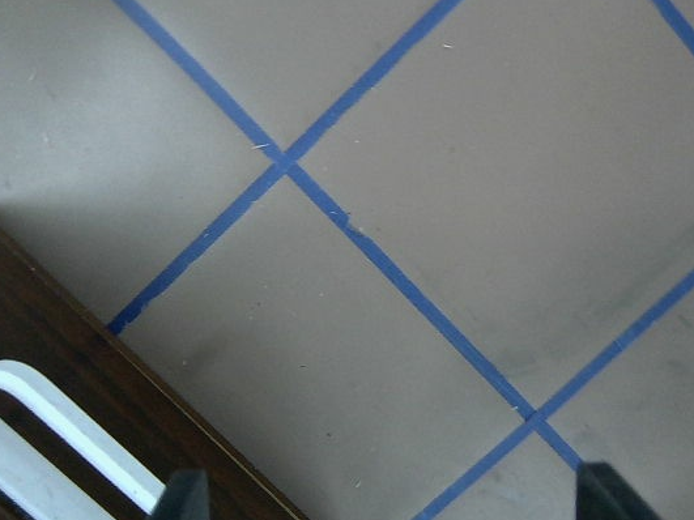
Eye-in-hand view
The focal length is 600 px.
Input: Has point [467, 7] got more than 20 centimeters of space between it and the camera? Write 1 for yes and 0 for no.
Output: 1
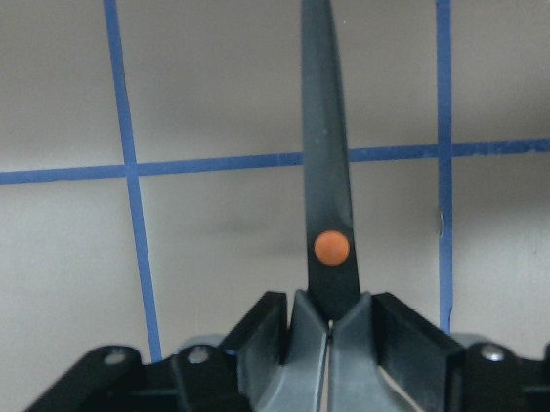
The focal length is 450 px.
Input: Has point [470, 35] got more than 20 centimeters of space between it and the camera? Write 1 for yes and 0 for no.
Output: 1
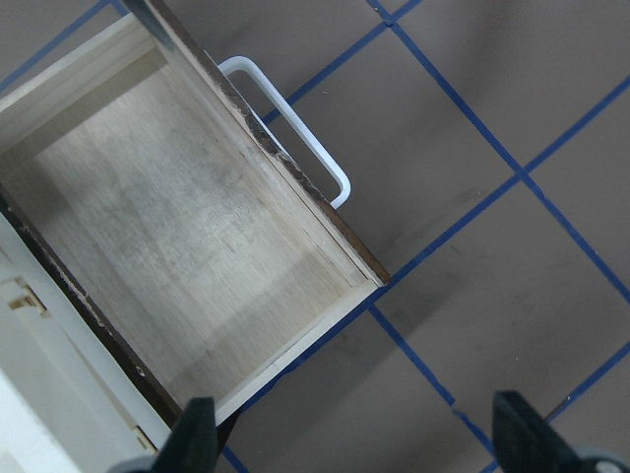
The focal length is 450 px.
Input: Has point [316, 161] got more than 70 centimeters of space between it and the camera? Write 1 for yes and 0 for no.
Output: 0
